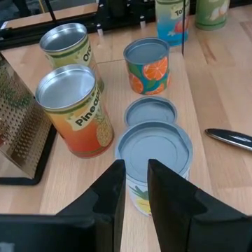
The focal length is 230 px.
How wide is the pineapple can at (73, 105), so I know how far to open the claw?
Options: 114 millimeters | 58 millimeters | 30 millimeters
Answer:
58 millimeters
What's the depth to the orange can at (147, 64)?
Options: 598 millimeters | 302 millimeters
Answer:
302 millimeters
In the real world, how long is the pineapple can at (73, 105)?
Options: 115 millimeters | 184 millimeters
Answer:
115 millimeters
